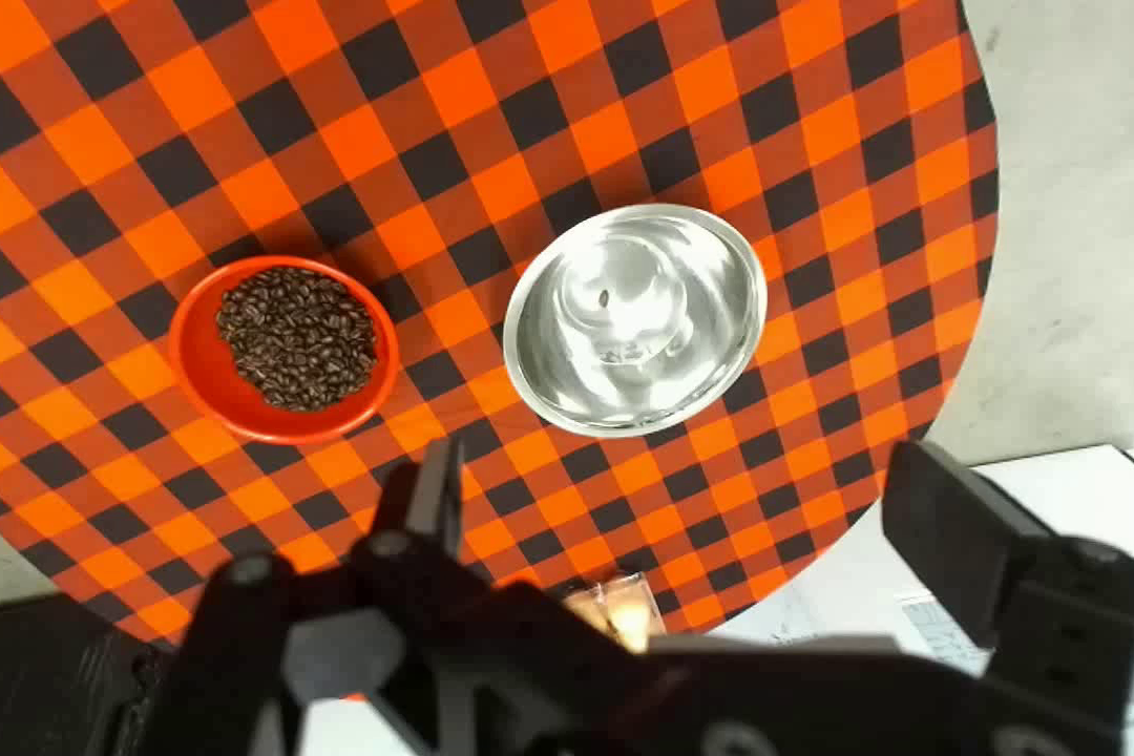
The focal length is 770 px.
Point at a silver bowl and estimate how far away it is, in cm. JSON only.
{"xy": [635, 323], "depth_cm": 64.2}
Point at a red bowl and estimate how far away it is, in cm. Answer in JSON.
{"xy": [208, 364], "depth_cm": 58.1}
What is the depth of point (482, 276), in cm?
60.8
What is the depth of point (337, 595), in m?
0.108
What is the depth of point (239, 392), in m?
0.601
